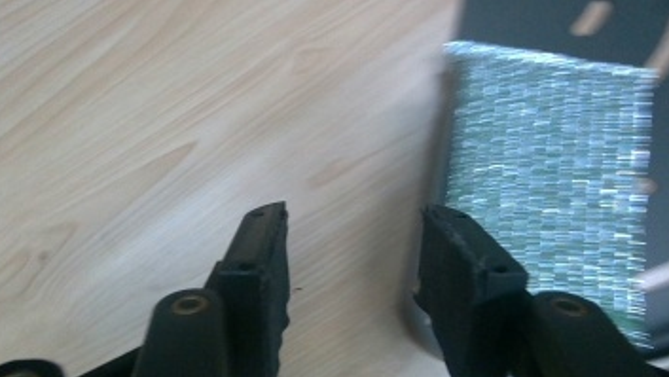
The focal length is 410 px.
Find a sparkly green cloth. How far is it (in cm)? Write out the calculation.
Position in the image: (548, 143)
Edge pixels: (446, 191), (645, 196)
Size in pixels = √((645 − 446)² + (196 − 191)²) = 199 px
Actual size ≈ 9.2 cm
Depth = focal length × actual size / size in pixels = 410 × 9.2 / 199 = 19.0 cm
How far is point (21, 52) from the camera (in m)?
0.226
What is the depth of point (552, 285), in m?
0.183
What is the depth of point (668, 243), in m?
0.185
